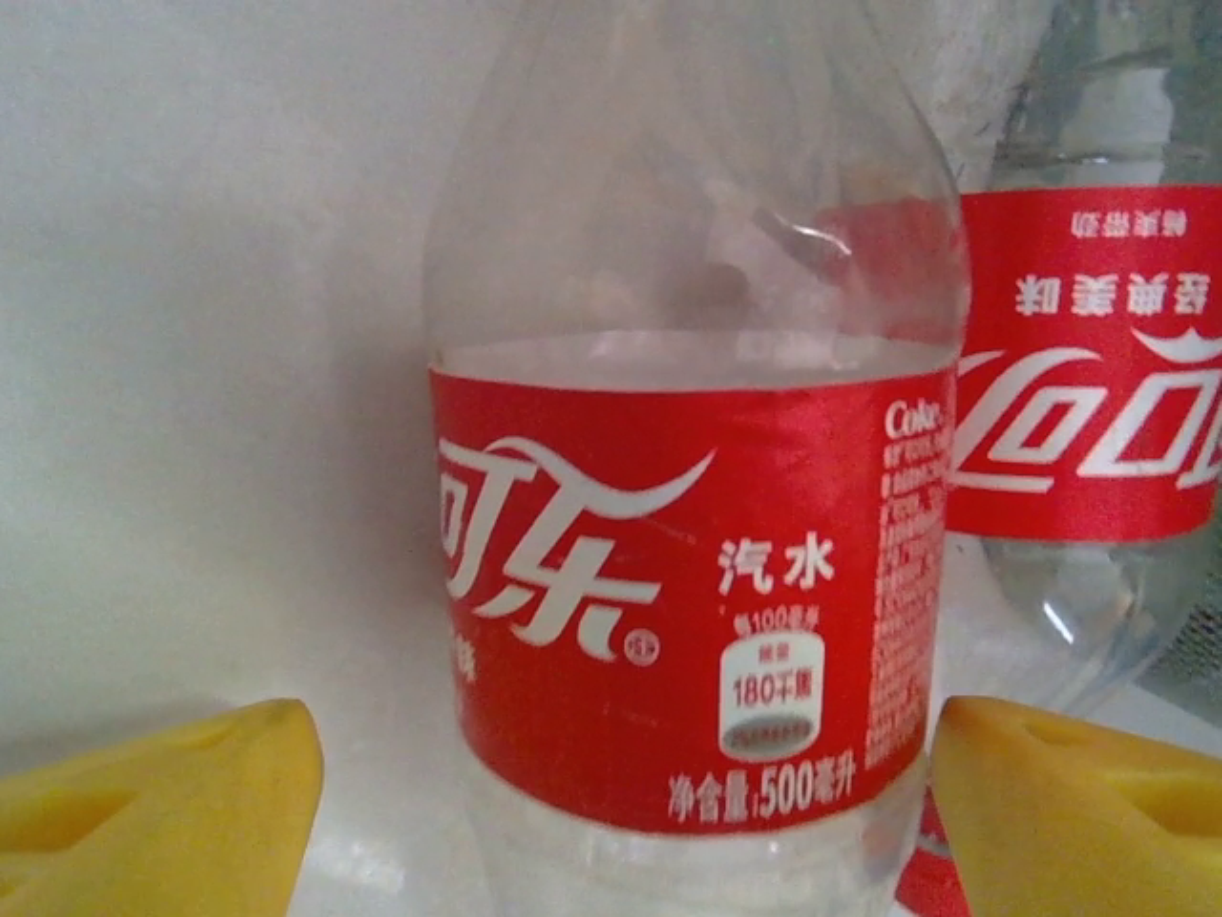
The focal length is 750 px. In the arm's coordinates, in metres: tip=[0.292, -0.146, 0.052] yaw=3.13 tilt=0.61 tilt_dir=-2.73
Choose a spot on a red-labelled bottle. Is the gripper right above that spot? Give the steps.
Red-labelled bottle: pixel (688, 574)
Going straight down, the gripper lands at: (624, 737)
Gap right in the image ≈ -0.004 m
Gap up in the image ≈ 0.028 m
Image right, in the arm's axes = (cos(yaw), sin(yaw)) = (cos(3.13), sin(3.13)) = (-1.000, 0.012)
Image up, in the arm's axes = (-sin(yaw), cos(yaw)) = (-0.012, -1.000)
Move = gap right · image right + gap up · image up = -0.004 · (-1.000, 0.012) + 0.028 · (-0.012, -1.000) = (0.004, -0.028) m
Goal = tip + move = (0.292, -0.146) + (0.004, -0.028) = (0.296, -0.174) m
Length of the move = √(0.004² + (-0.028)²) = 0.028 m
Lined up (within 0.02 m)? 0.028 ≥ 0.02, so no
